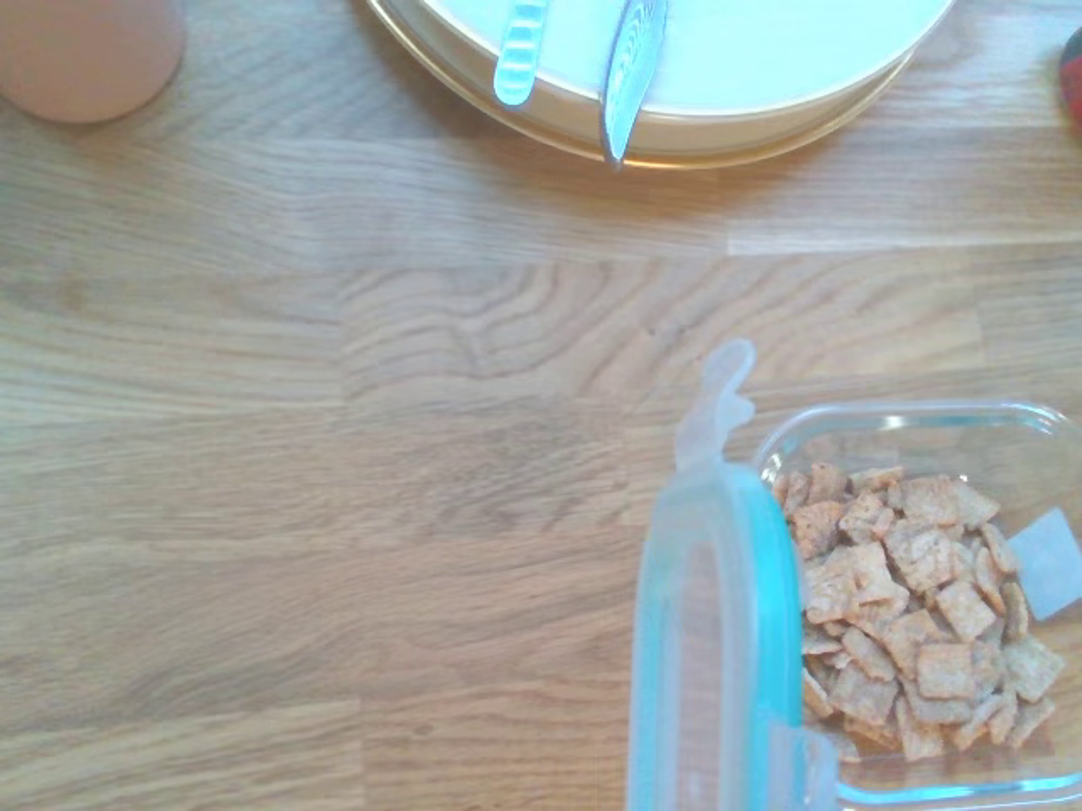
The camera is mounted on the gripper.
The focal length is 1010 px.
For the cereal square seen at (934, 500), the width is 21 millimeters.
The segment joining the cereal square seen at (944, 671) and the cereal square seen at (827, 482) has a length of 74 millimeters.
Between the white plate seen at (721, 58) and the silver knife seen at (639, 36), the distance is 32 millimeters.
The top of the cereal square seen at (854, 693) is 25 millimeters above the work surface.
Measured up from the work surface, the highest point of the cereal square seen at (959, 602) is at 26 millimeters.
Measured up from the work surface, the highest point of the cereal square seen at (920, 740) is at 25 millimeters.
